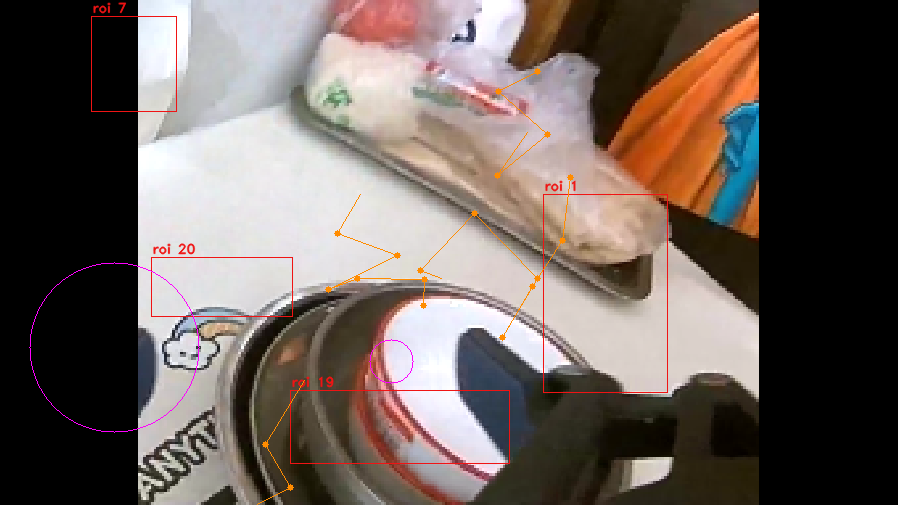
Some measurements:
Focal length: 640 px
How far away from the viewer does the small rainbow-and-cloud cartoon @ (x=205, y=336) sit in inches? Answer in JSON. {"value_in": 10.3}
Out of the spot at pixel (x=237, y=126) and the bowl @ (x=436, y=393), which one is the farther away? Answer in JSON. {"value": "spot at pixel (x=237, y=126)"}
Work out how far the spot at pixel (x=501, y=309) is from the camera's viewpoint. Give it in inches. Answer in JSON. {"value_in": 10.1}
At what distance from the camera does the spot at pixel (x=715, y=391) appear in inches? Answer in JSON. {"value_in": 3.9}
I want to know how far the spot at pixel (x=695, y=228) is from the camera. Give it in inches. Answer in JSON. {"value_in": 40.6}
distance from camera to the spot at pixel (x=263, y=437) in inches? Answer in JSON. {"value_in": 8.0}
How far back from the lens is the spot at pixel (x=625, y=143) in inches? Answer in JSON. {"value_in": 35.6}
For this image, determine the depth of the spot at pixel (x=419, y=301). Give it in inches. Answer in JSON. {"value_in": 9.1}
